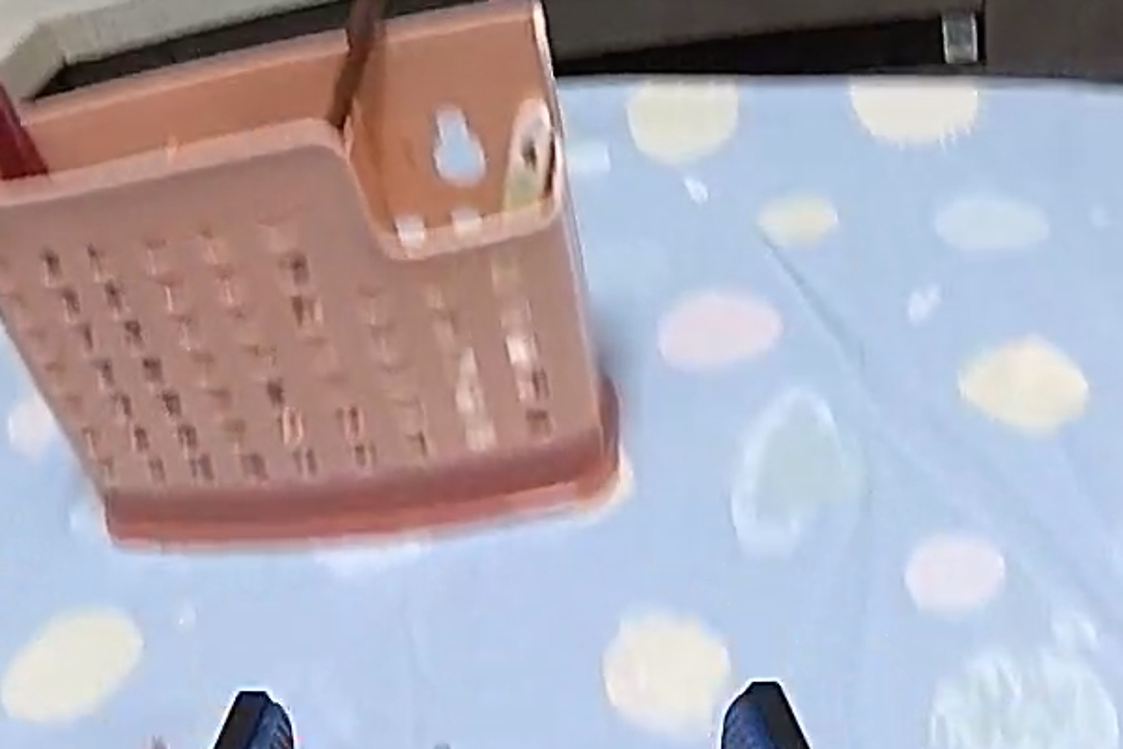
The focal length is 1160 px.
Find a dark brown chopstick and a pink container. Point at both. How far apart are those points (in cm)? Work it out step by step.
Dark brown chopstick: pixel (15, 155), depth: about 35.0 cm
Pink container: pixel (275, 324), depth: about 32.8 cm
Difference across the image: about 11.2 cm
Depth difference = 35.0 - 32.8 = 2.2 cm
Total distance = sqrt(difference across the image^2 + depth difference^2) = sqrt(11.2^2 + 2.2^2) = 11.4 cm
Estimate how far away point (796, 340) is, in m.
0.409
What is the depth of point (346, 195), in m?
0.297
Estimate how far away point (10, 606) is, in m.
0.391
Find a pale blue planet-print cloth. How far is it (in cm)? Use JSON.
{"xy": [1043, 424], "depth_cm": 35.0}
